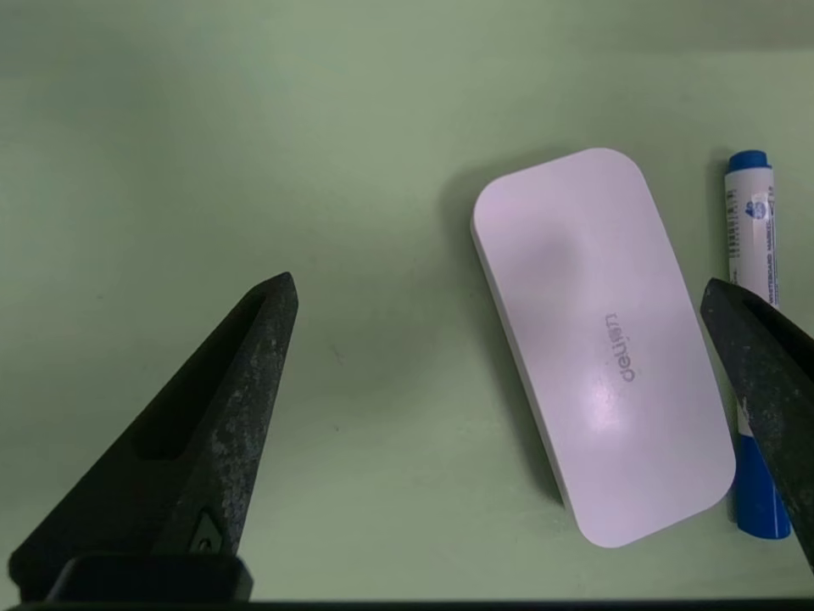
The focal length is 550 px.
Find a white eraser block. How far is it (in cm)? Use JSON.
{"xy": [599, 339], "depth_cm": 17.6}
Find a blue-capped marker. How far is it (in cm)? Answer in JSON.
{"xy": [749, 255], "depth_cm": 20.2}
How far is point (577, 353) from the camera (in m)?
0.175
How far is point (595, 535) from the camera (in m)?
0.182
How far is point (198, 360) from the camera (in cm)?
9.2
